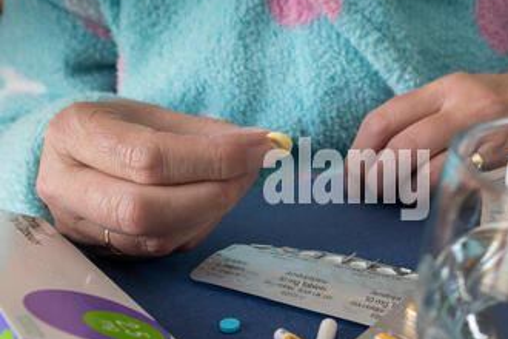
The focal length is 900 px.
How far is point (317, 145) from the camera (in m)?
0.511
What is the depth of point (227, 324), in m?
0.331
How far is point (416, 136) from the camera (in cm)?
43.5
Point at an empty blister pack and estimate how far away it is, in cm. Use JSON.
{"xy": [310, 279], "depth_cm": 36.0}
